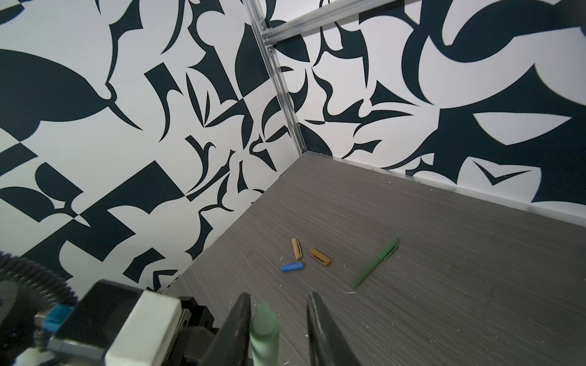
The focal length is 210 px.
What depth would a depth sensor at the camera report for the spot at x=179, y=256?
About 69.9 cm from the camera.
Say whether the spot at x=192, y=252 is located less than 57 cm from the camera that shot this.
No.
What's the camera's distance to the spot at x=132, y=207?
Somewhere near 57.3 cm.
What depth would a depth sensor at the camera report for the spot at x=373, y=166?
Estimated at 67.5 cm.
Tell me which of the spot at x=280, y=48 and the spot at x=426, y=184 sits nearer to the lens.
The spot at x=426, y=184 is closer to the camera.
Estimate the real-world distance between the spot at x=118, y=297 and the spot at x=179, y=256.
I get 66.7 cm.
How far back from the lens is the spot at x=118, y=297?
10.8 cm, roughly.
